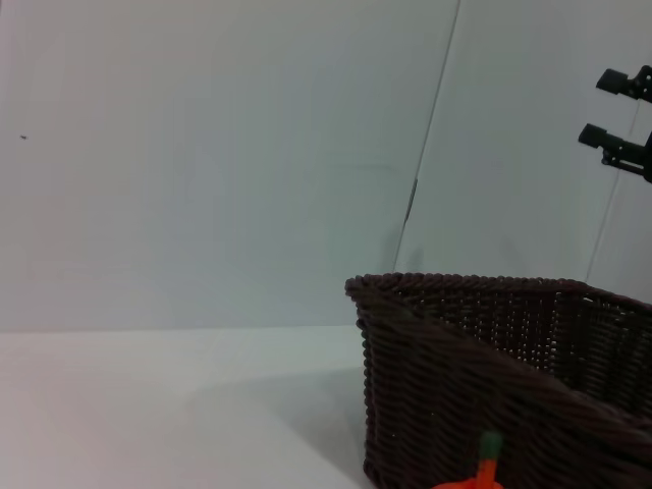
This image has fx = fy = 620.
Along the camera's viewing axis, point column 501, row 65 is 71.0 centimetres out.
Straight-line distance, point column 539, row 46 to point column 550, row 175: 17.3 centimetres.
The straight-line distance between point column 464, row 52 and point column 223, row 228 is 32.3 centimetres.
